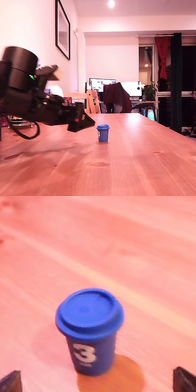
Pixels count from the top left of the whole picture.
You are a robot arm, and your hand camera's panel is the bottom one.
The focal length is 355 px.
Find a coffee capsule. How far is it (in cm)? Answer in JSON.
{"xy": [88, 334], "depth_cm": 17.7}
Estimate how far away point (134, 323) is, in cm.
23.5
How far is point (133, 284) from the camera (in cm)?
26.8
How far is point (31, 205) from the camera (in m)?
0.394
